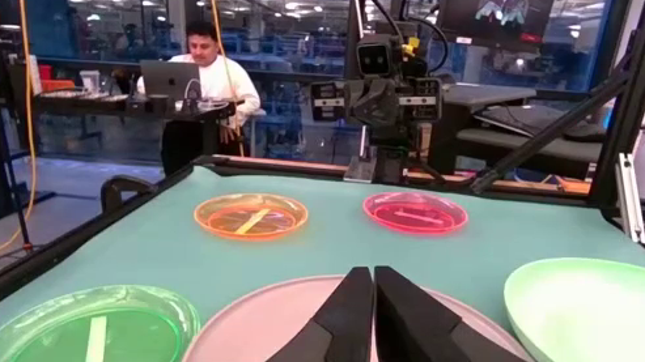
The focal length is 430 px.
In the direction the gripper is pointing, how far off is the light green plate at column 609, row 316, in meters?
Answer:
0.265
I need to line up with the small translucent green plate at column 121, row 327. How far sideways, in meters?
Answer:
left by 0.193
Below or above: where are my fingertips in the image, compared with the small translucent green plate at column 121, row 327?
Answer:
above
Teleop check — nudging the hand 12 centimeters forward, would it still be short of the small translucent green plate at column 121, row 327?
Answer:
yes
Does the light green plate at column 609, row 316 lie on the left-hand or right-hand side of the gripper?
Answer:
right
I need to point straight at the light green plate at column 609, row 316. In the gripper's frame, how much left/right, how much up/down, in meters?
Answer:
right by 0.270 and down by 0.191
